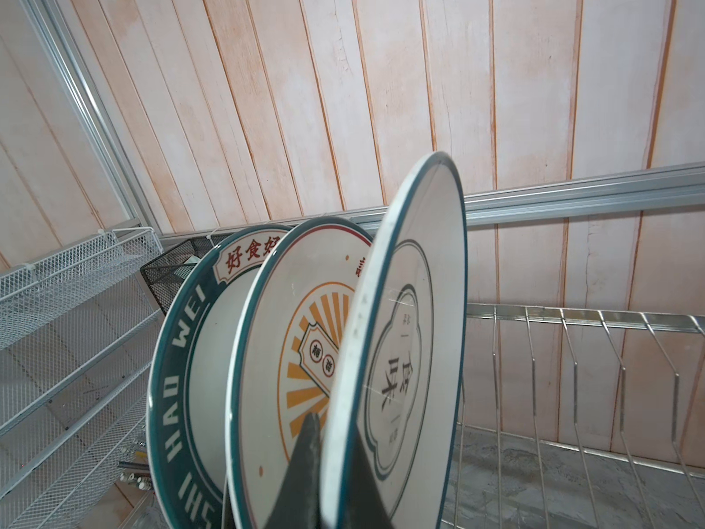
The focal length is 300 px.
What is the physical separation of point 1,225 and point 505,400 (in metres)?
0.827

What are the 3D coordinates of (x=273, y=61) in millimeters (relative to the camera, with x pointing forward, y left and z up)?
(403, 113, 267)

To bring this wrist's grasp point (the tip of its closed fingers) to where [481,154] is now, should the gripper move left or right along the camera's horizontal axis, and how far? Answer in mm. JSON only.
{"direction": "right", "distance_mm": 167}

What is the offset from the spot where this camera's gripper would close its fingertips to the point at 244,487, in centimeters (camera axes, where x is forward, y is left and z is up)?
(1.3, 3.0, -2.8)

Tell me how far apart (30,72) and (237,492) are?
2.248 ft

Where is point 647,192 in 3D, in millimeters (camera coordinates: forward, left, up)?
(334, -301, 70)

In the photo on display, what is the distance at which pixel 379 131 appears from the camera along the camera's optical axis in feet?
1.324

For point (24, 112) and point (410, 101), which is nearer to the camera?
point (410, 101)

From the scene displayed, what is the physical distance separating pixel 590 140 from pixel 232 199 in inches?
19.87

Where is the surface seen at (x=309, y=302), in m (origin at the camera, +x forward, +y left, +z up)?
(0.160, 0.025, -0.019)

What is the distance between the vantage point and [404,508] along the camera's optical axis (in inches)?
5.74

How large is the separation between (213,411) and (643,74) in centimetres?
46.0

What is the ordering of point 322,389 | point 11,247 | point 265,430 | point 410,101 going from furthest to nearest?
point 11,247 → point 410,101 → point 322,389 → point 265,430

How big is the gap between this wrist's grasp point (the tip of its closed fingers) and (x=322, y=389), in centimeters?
7.5

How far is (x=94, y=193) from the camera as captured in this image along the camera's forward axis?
1.651 ft

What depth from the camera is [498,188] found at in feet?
1.282

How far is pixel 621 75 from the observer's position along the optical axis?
0.316 m

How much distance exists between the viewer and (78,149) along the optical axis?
0.482m

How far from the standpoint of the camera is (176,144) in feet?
1.630

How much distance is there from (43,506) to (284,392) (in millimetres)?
490

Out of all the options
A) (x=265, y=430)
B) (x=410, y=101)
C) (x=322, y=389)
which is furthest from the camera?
(x=410, y=101)

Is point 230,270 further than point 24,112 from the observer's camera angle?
No

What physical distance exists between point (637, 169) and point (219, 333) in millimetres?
439

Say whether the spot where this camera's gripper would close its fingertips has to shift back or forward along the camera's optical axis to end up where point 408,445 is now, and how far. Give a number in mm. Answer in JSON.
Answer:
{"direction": "forward", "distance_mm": 53}

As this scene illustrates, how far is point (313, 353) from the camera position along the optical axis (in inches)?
6.40

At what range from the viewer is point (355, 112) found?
40.2 cm

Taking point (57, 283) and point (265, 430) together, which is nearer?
point (265, 430)
